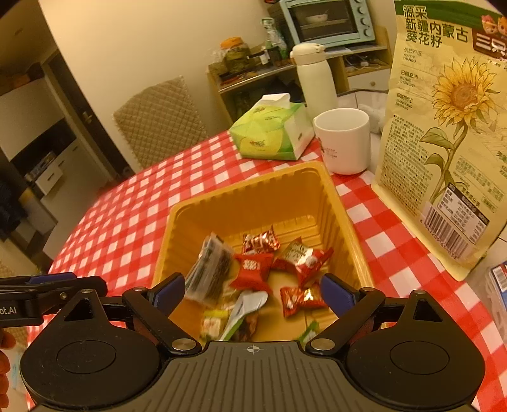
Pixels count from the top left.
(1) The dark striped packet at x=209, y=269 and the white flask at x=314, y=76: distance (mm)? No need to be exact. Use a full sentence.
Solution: Going straight from the dark striped packet at x=209, y=269 to the white flask covers 392 mm.
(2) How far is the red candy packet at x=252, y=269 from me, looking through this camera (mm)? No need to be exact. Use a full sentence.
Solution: From where the picture was taken, the red candy packet at x=252, y=269 is about 253 mm away.
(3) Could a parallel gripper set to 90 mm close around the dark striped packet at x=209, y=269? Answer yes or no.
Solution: yes
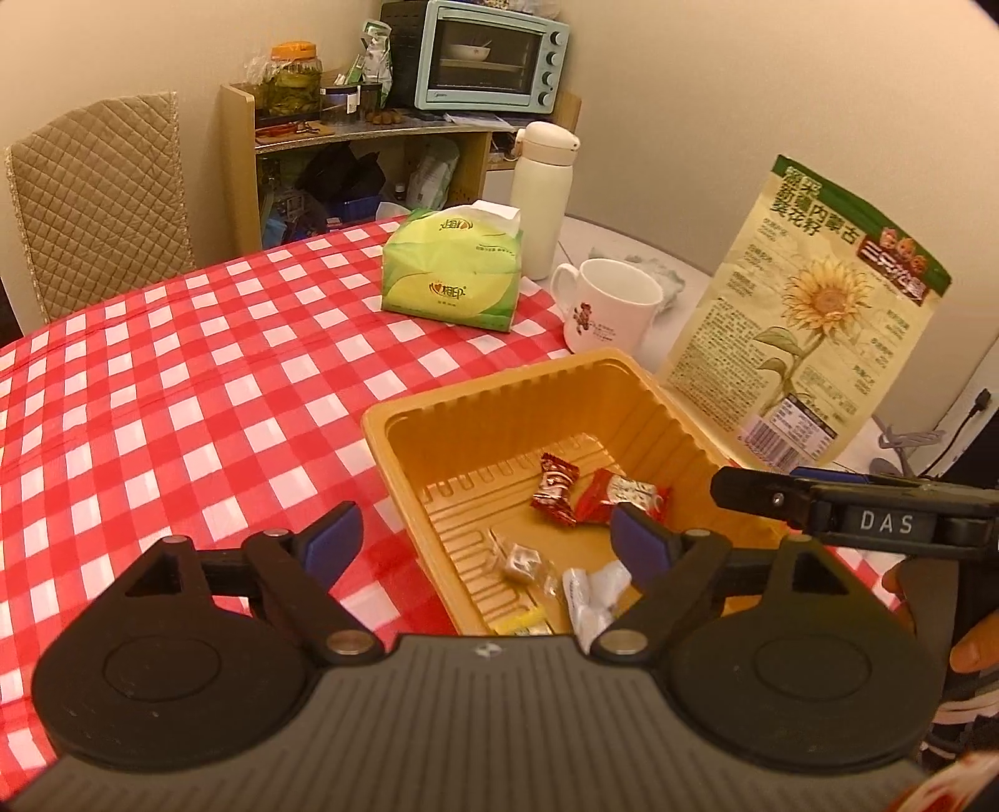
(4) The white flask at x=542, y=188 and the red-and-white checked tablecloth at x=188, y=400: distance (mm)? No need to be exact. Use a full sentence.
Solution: Going straight from the white flask to the red-and-white checked tablecloth covers 419 mm.
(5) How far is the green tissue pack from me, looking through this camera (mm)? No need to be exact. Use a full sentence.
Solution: From where the picture was taken, the green tissue pack is about 424 mm away.
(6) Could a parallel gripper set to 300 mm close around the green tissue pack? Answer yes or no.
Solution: yes
